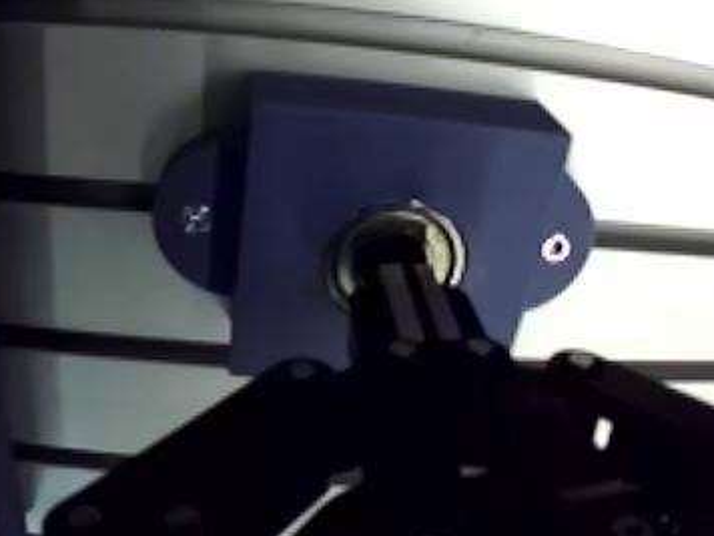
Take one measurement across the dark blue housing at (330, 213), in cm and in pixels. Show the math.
Actual span ≈ 11.0 cm
Edges: (155, 233), (578, 187)
Apparent span = sqrt((578 - 155)^2 + (233 - 187)^2) = 425 px
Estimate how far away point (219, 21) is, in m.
0.185
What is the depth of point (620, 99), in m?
0.190
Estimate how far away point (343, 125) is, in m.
0.171
